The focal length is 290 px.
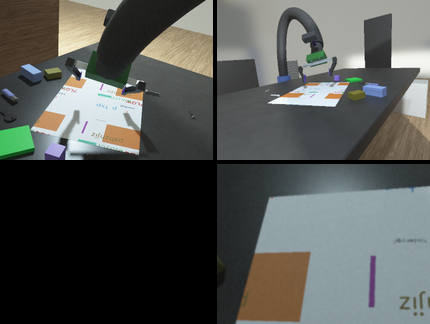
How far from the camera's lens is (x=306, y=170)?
0.893ft

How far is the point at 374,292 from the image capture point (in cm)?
19.6

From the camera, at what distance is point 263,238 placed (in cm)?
24.5

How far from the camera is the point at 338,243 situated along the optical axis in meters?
0.22
